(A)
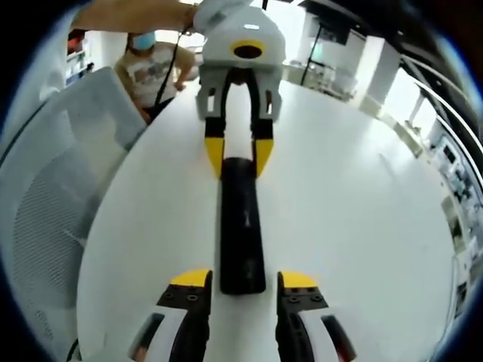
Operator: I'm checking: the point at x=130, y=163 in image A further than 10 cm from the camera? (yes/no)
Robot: Yes.
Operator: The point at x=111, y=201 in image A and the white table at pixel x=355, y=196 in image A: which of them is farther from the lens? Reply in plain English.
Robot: The white table at pixel x=355, y=196 in image A is the more distant one.
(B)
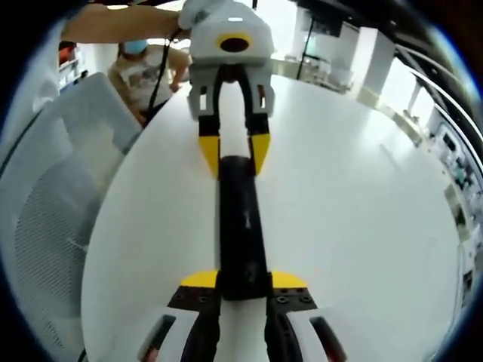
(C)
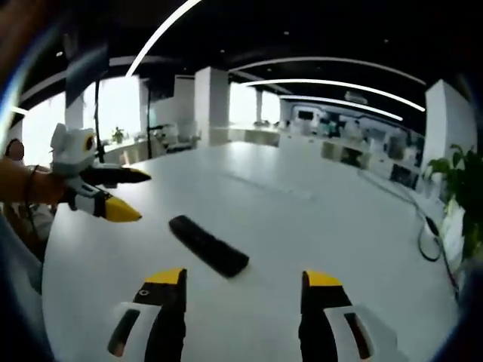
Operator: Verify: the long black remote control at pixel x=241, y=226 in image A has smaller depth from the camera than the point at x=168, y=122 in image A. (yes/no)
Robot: Yes.
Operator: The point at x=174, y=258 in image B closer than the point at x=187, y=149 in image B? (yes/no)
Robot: Yes.
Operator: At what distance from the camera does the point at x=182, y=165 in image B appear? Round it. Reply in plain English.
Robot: Looks like 20 cm.
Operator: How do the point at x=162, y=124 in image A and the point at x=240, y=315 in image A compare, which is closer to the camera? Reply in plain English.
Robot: That's the point at x=240, y=315 in image A.
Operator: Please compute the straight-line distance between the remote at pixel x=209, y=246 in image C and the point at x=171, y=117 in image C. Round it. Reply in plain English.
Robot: 397 cm or so.
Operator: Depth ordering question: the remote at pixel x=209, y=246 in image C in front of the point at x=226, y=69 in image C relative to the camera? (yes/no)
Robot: Yes.
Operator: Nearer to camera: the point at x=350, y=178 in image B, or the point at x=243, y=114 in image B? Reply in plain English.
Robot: Closer: the point at x=350, y=178 in image B
